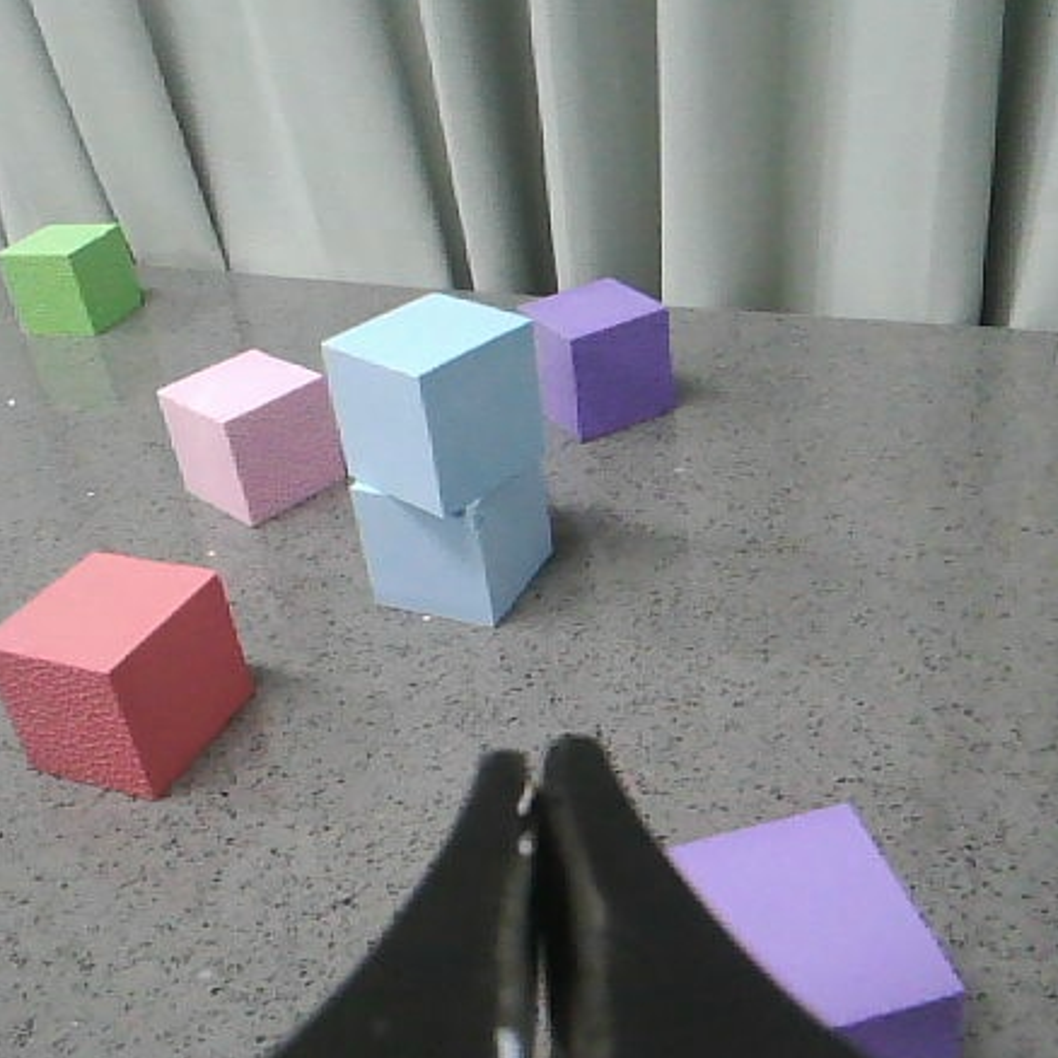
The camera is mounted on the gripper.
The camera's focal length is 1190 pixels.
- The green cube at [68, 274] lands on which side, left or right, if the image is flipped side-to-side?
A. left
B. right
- B.
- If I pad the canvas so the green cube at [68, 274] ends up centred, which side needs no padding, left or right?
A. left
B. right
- B.
